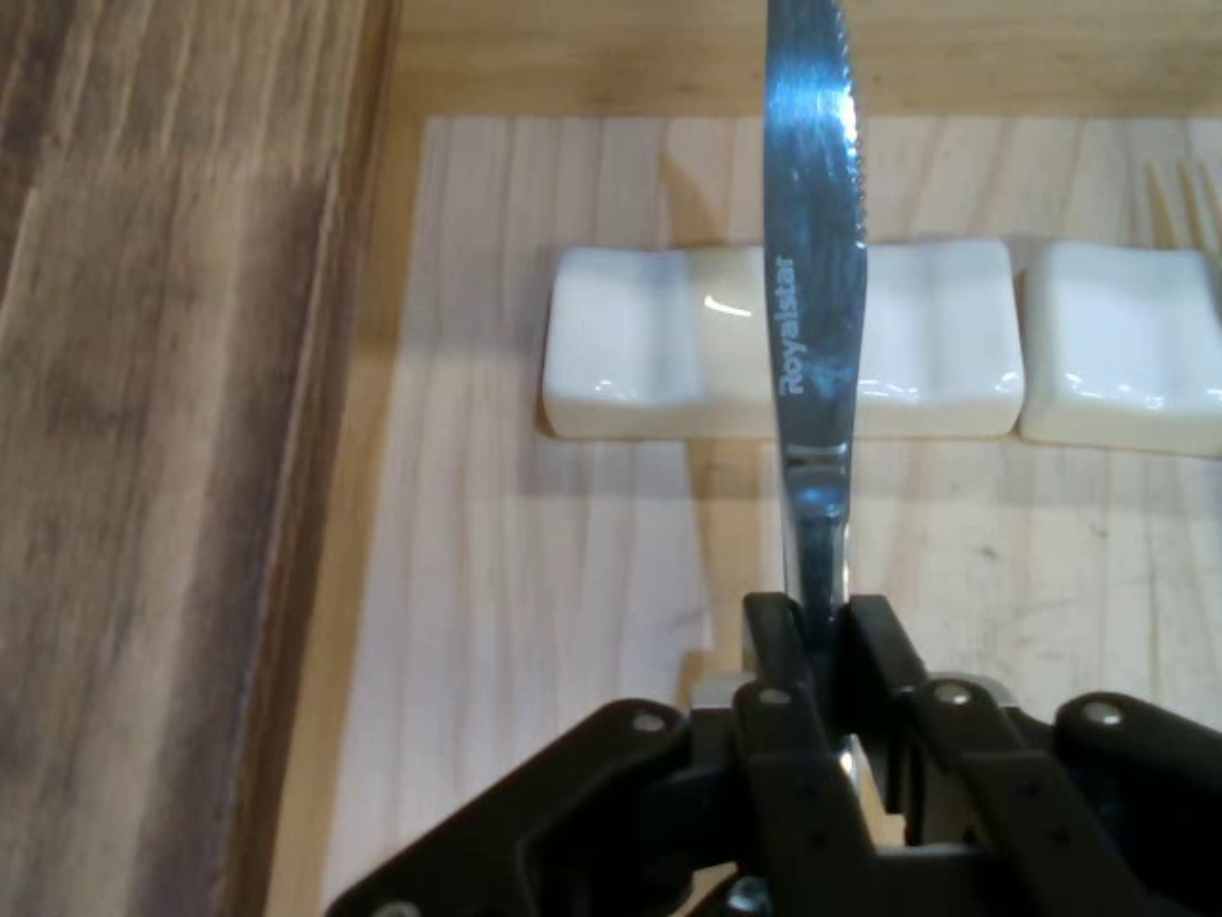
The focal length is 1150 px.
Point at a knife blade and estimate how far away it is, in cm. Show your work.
Position in the image: (812, 157)
Edges: (769, 325), (862, 322)
Size in pixels = √((862 - 769)² + (325 - 322)²) = 93 px
Physical size ≈ 1.3 cm
Depth = focal length · physical size / size in pixels = 1150 · 1.3 / 93 = 16.1 cm
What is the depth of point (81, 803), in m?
0.150
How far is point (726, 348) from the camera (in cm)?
25.4
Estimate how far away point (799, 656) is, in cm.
15.4
